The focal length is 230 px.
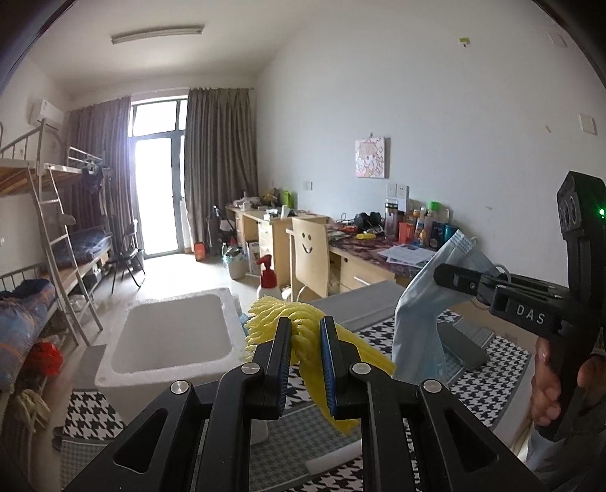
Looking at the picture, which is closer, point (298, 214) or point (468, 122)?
point (468, 122)

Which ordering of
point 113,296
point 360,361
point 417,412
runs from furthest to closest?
point 113,296 → point 360,361 → point 417,412

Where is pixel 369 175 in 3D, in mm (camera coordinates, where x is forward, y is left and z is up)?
(1560, -464, 641)

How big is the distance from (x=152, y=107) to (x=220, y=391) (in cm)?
427.3

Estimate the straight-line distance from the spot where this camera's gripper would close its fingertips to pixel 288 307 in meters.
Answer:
0.013

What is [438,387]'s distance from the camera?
63 millimetres

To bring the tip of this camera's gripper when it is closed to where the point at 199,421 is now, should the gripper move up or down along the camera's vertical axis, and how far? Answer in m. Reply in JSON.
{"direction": "down", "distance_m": 0.020}

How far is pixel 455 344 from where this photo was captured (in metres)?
0.399

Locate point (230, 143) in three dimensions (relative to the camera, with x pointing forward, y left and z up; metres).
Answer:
(3.224, 1.181, 1.906)

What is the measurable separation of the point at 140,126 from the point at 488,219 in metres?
4.334

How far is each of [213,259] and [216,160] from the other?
1.551 m

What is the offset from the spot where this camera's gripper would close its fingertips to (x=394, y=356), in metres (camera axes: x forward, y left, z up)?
(0.057, -0.081, -0.049)

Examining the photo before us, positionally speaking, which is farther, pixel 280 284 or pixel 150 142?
pixel 150 142

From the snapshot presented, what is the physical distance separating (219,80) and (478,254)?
4247mm

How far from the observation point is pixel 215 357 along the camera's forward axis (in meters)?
0.309

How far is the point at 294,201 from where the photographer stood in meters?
2.626

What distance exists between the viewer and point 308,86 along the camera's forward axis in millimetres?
1921

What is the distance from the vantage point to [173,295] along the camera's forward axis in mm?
2161

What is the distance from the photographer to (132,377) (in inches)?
5.98

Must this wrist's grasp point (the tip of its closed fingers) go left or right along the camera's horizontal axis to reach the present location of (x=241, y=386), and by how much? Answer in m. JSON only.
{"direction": "left", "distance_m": 0.021}

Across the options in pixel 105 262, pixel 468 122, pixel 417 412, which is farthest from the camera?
pixel 105 262

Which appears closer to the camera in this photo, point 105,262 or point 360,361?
point 360,361

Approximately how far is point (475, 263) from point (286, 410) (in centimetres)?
31.5

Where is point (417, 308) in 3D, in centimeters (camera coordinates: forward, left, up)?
(18.4, -9.7, -3.9)

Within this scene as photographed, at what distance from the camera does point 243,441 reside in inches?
1.93

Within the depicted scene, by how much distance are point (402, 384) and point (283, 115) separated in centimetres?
307.8

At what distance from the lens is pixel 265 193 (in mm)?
3391
